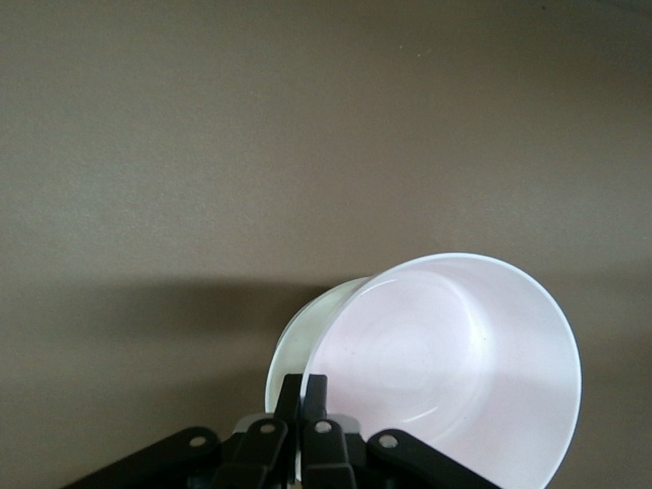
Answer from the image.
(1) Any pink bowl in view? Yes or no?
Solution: yes
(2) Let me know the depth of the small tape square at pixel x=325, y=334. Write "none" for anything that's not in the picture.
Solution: none
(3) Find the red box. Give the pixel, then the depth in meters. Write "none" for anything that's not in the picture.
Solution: none
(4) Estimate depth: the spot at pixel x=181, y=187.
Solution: 0.218 m
